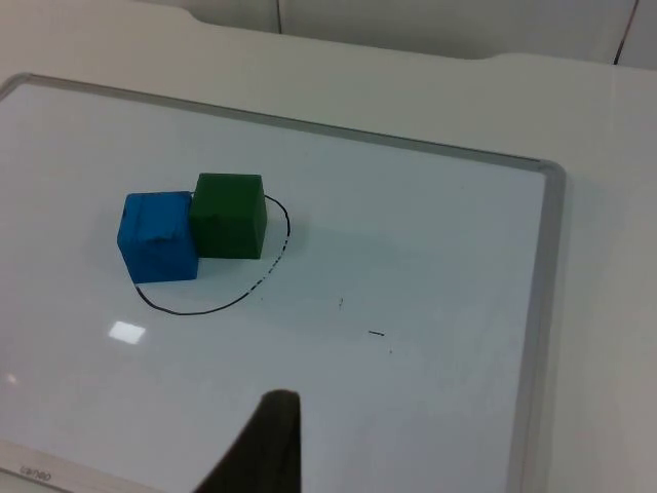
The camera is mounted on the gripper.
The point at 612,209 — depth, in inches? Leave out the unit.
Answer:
21
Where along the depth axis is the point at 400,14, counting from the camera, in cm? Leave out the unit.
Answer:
73
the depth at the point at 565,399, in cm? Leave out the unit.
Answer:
42
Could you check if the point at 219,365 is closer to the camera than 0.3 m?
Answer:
No
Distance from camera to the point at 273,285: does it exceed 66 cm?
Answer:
No
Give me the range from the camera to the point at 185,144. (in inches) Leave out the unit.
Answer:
24
